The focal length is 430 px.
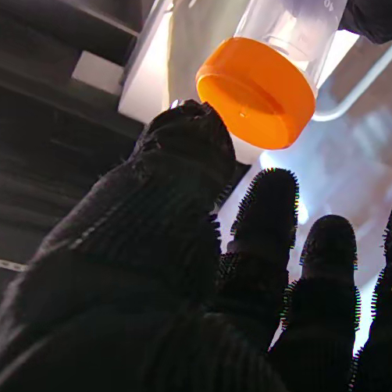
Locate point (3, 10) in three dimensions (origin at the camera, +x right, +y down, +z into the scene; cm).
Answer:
(-151.9, -151.7, 393.3)

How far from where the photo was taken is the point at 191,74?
1763 millimetres

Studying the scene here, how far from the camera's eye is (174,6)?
247.4cm

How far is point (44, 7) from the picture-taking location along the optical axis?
154.41 inches

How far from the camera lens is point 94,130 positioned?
3.305 meters

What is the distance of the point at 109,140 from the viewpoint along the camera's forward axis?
329.0 centimetres

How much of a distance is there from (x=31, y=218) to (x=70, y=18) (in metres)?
2.079

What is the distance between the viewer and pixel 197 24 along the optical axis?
1.962 metres

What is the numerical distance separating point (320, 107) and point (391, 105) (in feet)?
0.741

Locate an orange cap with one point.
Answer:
(255, 92)

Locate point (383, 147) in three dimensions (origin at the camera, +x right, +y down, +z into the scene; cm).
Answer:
(39.1, -10.2, 83.5)

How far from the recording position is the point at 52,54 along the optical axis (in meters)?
3.757

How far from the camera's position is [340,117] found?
97.6cm

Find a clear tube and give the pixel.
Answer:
(302, 1)
